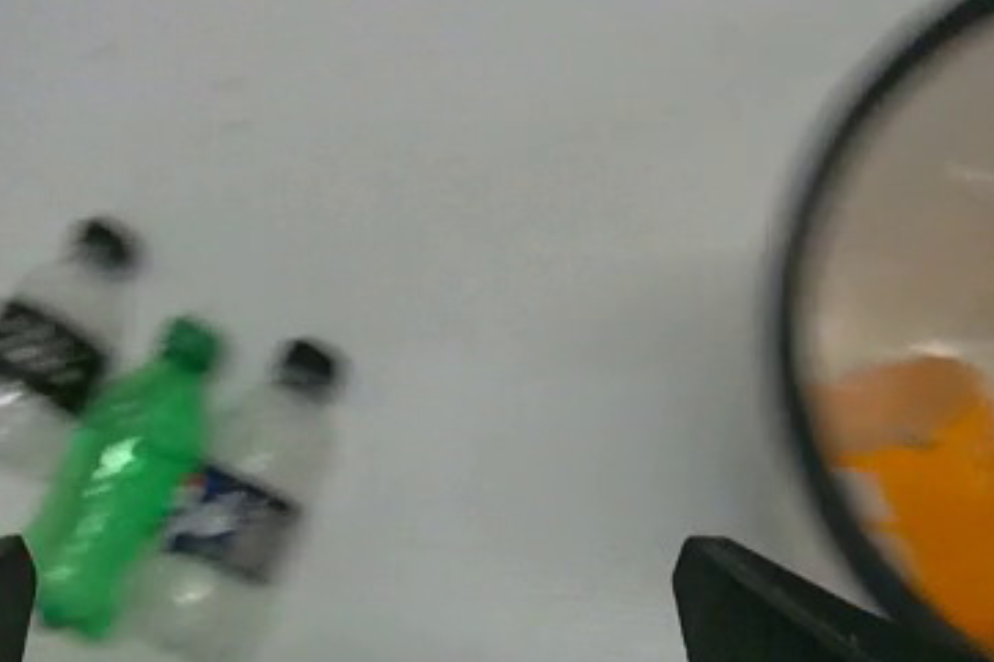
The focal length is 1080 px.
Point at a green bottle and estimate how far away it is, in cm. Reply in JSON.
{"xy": [141, 438], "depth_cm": 51.1}
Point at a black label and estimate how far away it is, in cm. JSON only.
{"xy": [31, 350], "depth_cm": 51.9}
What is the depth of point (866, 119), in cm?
25.1
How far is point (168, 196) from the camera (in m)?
0.590
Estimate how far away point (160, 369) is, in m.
0.523
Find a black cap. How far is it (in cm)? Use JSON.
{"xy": [105, 245], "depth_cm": 55.4}
